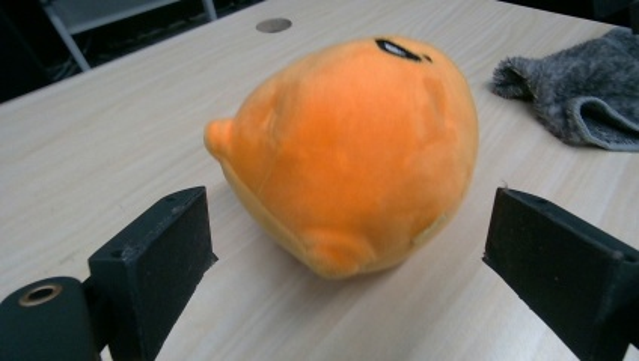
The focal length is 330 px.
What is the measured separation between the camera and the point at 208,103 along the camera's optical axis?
0.33 metres

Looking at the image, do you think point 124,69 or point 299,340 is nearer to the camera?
point 299,340

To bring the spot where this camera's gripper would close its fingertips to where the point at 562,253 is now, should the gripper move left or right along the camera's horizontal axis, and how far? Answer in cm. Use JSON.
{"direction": "right", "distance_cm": 4.5}

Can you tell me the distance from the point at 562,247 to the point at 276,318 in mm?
145

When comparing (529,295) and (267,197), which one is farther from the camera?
(267,197)

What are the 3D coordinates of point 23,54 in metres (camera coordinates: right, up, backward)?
(-1.139, 0.485, -1.251)

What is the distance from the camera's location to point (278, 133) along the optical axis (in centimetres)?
12.1

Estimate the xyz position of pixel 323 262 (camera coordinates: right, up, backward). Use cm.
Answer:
(0.1, -3.1, -12.5)

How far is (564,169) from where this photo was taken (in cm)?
24.0

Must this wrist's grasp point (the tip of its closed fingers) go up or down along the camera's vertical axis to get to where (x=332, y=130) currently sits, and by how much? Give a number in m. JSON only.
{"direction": "up", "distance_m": 0.025}

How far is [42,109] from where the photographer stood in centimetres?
33.8

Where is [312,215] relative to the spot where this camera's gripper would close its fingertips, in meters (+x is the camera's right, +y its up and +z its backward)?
(-0.012, -0.006, -0.009)

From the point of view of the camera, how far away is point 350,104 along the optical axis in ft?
0.38

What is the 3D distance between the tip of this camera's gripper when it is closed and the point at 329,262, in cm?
2.7

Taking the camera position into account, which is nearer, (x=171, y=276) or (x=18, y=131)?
(x=171, y=276)

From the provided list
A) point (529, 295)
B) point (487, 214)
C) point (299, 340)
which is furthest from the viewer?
point (487, 214)

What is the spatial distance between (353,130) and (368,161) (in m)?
0.01

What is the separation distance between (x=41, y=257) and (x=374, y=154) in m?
0.23

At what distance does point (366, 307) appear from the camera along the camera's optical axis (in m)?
0.18

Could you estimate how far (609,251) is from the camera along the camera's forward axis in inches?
2.47

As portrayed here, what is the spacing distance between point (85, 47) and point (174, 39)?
74.99 inches

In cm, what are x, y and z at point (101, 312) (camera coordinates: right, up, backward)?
(-4.0, -2.4, -5.9)

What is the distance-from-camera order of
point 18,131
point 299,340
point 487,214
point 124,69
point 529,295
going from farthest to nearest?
point 124,69, point 18,131, point 487,214, point 299,340, point 529,295

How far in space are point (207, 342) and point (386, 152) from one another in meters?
0.14

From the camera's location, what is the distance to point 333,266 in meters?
0.13

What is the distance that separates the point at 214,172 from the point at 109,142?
0.12 m

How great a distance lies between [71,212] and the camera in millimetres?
239
